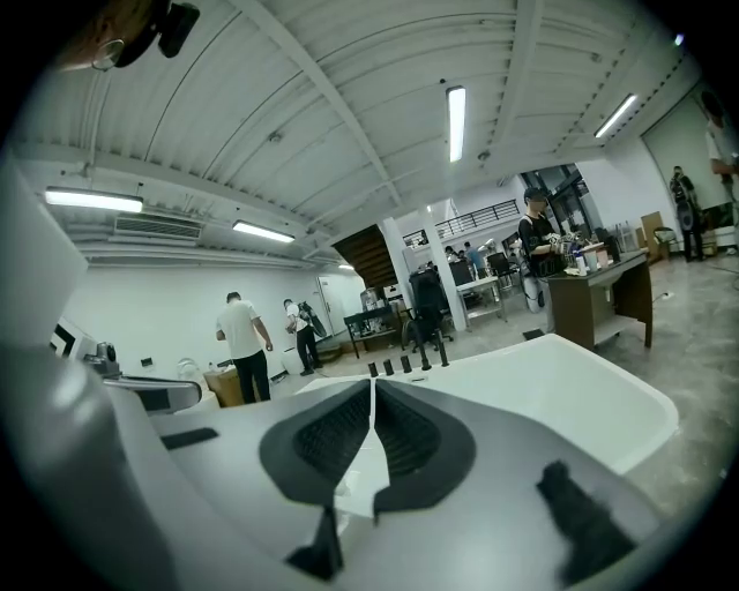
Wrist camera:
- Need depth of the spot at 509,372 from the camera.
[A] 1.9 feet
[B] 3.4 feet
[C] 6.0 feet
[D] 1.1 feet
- [A]
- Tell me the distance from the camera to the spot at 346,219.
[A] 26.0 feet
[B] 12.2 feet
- [B]
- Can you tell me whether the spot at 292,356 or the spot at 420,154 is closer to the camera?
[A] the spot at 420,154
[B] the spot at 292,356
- [A]
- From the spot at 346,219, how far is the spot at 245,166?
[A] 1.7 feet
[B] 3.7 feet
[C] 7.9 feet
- [C]
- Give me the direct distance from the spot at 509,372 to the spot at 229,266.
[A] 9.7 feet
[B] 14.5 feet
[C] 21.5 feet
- [B]
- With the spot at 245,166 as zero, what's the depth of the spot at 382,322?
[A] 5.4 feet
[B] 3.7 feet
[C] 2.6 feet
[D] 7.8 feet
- [D]
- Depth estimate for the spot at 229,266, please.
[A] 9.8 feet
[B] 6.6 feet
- [A]
